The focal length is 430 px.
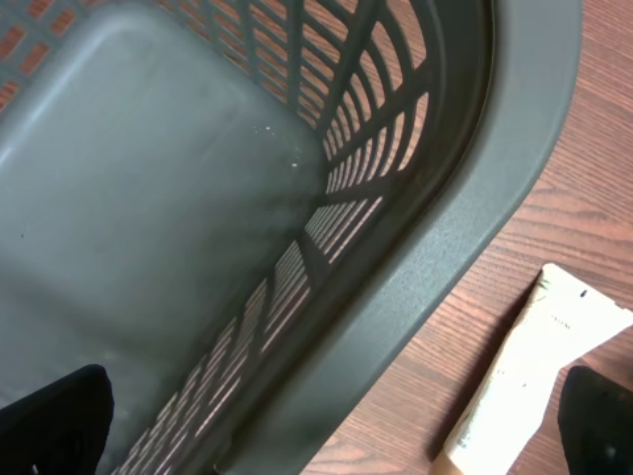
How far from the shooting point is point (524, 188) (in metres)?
0.09

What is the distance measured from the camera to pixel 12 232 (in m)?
0.37

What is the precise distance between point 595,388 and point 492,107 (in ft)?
0.19

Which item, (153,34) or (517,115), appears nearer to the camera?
(517,115)

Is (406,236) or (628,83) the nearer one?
(406,236)

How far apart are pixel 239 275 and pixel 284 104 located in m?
0.15

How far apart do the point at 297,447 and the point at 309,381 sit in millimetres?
14

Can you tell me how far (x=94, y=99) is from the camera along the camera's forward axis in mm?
364

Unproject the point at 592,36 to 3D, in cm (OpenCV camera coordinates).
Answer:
(24.8, -18.1, 37.4)

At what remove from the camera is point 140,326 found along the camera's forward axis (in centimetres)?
37.1

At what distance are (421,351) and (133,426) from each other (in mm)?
260

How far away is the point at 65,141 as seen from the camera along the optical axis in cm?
36.5

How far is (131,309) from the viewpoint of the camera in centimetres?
37.1

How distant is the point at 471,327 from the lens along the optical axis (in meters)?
0.38

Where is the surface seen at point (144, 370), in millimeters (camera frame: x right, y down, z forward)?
(-148, 114, 372)

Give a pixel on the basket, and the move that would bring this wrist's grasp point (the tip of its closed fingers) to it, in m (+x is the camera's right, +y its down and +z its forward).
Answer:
(485, 186), offset (0.033, -0.045, -0.007)

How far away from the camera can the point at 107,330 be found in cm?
37.1
